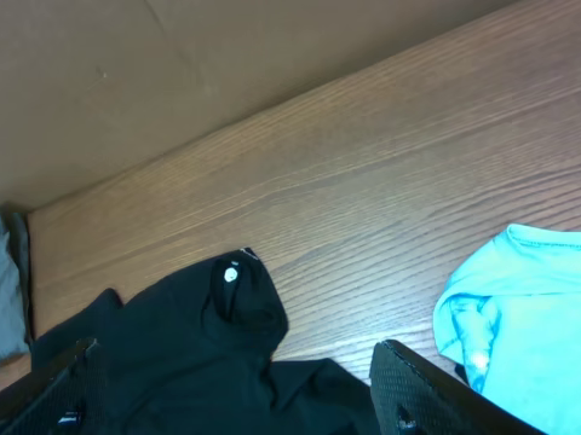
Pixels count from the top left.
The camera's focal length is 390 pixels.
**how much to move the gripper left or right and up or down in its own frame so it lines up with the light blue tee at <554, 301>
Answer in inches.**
12.3 in to the right and 6.5 in down.

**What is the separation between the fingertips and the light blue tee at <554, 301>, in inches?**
About 17.0 in.

